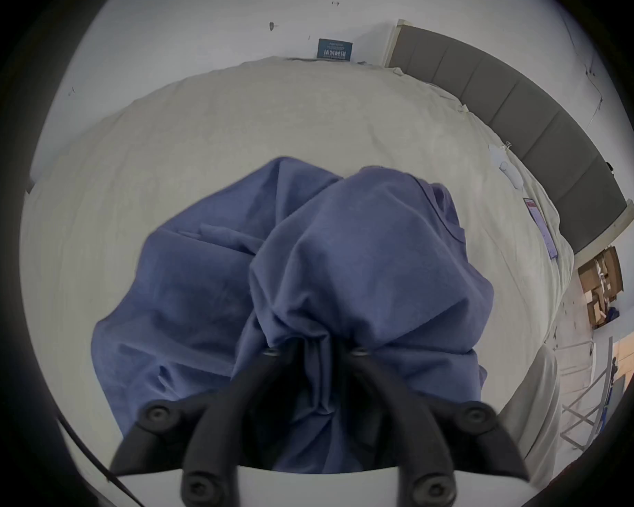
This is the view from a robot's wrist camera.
Tell me the distance from the camera to the spot at (194, 228). I need it in cm. Round it. -> 15 centimeters.
Tell me how far into the scene the spot at (313, 184) sits, measured from the camera. I need it in cm. Round it. -> 17 centimeters.
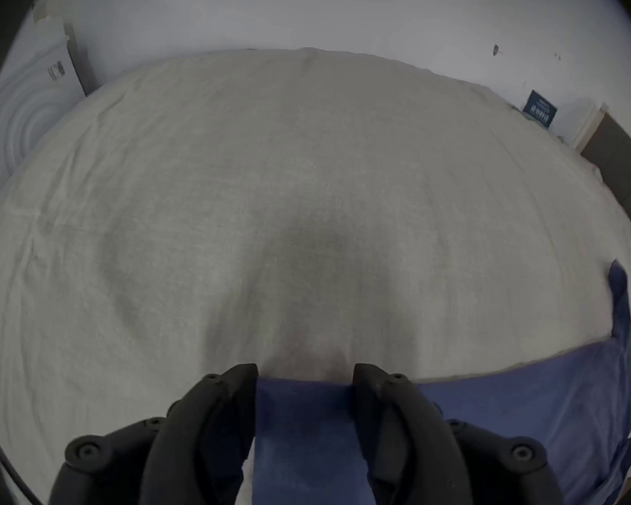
Tell me the distance from the camera to the spot at (103, 284). I need it in cm. Round it. -> 12 centimeters.
Tell me how far into the scene the spot at (302, 338) sits, measured from the camera. I need it in cm. Round it. -> 12 centimeters.
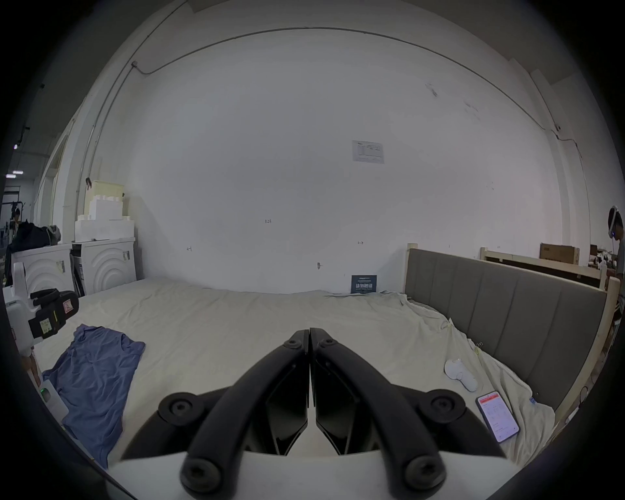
Tell me the distance from the camera to the spot at (389, 215). I need it in cm. Round it. -> 117 centimeters.
Tell me how far into the scene the spot at (233, 320) sits, measured from the camera. I need it in cm. Round it. -> 72 centimeters.
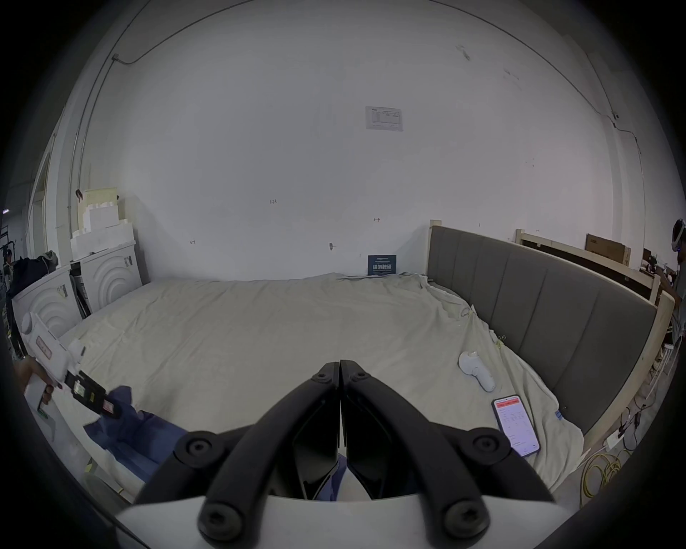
Tell me the distance from the camera to the spot at (308, 167). I need it in cm. Round it. -> 105 centimeters.
Tell me how far into the scene the spot at (275, 398) sits, measured from the camera. I need it in cm. Round it. -> 39 centimeters.
